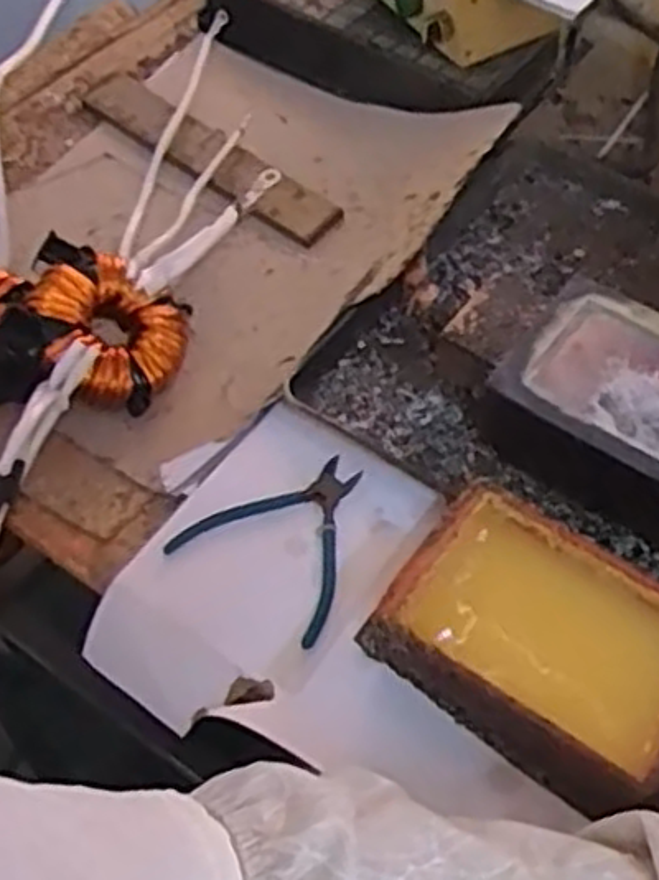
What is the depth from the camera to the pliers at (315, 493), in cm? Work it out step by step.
Opposite edges: (168, 541), (317, 643)
Real size across the line of sight ≈ 13.0 cm
Size in the image = √((317 - 168)² + (643 - 541)²) = 181 px
Focal length ≈ 1020 px
Distance = focal length · real size / size in the image = 1020 · 13.0 / 181 = 73.3 cm
